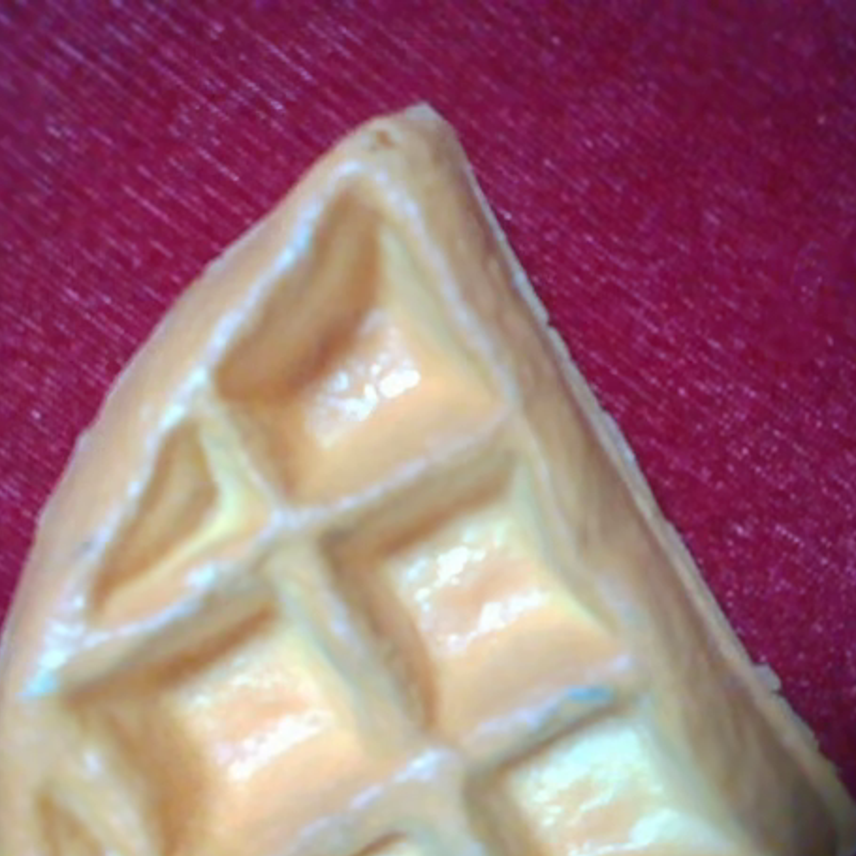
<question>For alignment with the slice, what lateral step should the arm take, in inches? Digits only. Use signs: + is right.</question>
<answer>-0.3</answer>
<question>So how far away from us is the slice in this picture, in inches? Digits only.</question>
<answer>3.7</answer>
